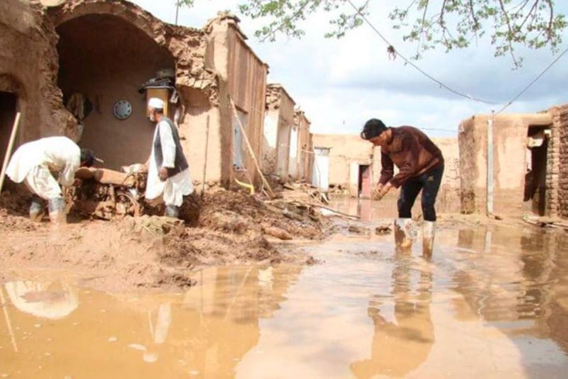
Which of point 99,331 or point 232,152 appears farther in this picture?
point 232,152

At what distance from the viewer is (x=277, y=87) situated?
1612 cm

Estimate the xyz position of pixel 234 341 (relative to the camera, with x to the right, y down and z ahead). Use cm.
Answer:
(-23, 72, 234)

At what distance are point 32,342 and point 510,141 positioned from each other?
10.4 m

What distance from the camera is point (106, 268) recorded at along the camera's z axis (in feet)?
11.7

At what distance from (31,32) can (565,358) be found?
659cm

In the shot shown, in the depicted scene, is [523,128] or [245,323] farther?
[523,128]

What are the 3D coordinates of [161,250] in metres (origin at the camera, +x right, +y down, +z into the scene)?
(-0.99, 0.49, 3.96)

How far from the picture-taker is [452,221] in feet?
32.7

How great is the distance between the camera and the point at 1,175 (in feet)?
19.2

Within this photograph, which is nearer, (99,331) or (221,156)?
(99,331)

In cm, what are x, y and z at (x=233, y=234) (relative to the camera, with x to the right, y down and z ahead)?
(-59, 53, 576)

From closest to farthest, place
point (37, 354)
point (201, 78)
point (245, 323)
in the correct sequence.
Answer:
1. point (37, 354)
2. point (245, 323)
3. point (201, 78)

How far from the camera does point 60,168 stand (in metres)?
5.70

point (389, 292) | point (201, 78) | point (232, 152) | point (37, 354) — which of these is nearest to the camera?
point (37, 354)

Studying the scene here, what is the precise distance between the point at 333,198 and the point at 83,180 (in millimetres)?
18697

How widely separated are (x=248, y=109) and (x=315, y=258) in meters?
7.08

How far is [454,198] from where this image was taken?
25141 mm

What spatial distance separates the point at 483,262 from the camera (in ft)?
16.1

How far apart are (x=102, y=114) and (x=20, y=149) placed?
13.2ft

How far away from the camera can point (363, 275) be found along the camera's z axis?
402 centimetres

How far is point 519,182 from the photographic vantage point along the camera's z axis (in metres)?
10.7

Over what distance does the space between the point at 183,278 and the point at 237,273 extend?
1.96ft
